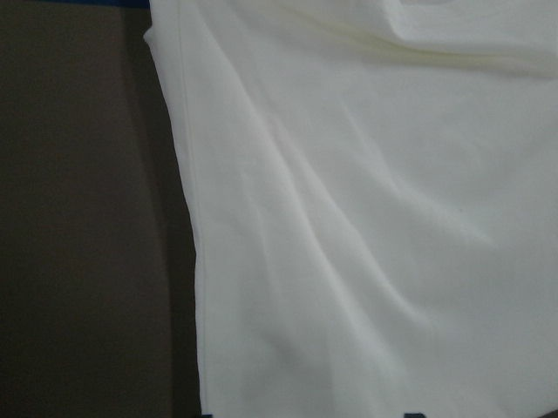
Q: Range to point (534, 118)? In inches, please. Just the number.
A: 10.8
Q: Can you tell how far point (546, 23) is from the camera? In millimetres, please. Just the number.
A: 298
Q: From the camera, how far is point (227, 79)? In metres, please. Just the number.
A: 0.229
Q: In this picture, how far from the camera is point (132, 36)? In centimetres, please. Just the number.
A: 22.9
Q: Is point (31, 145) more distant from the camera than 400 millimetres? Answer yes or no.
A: no
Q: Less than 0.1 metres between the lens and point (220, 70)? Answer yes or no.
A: no
